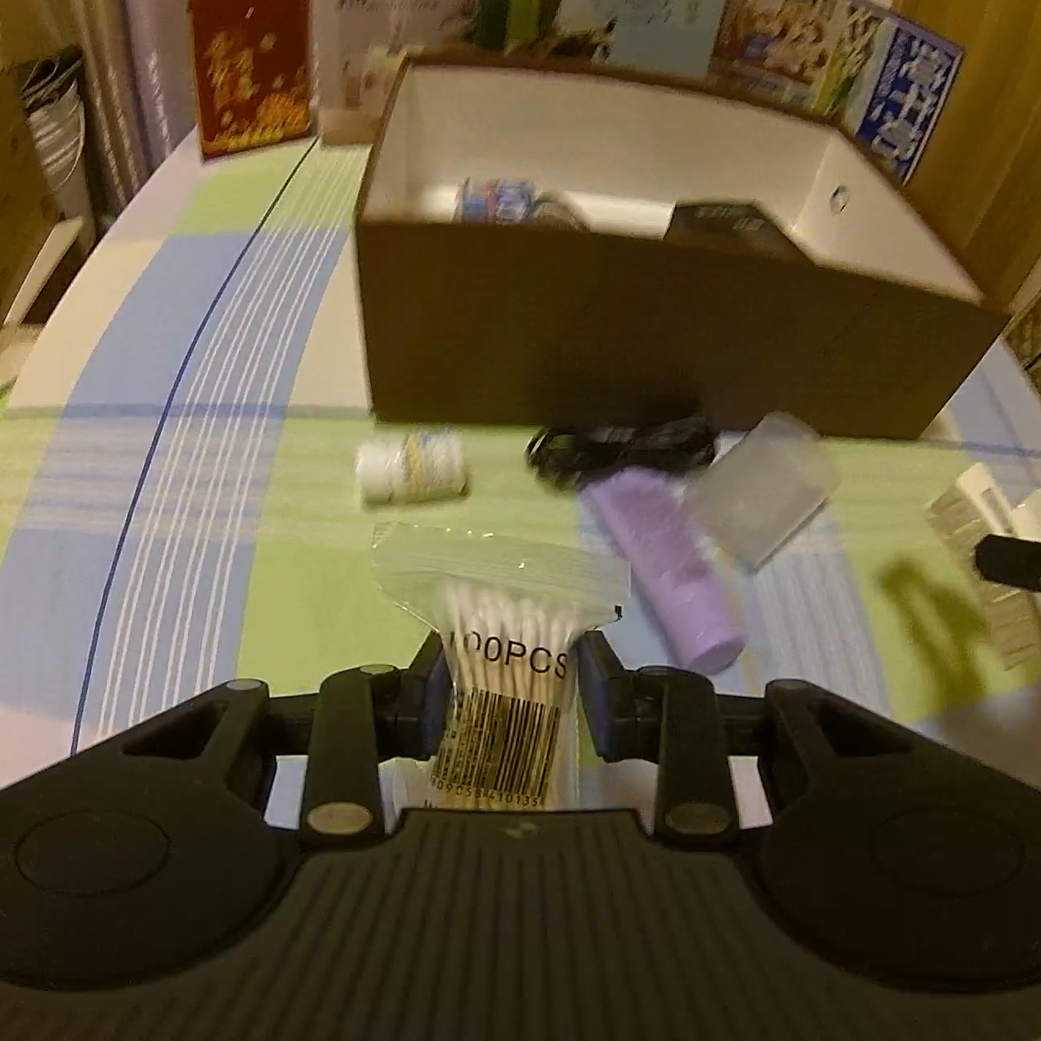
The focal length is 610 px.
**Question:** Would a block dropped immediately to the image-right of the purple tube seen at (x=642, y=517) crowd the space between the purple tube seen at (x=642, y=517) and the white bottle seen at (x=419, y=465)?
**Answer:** no

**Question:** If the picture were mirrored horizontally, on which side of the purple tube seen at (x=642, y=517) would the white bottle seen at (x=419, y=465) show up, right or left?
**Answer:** right

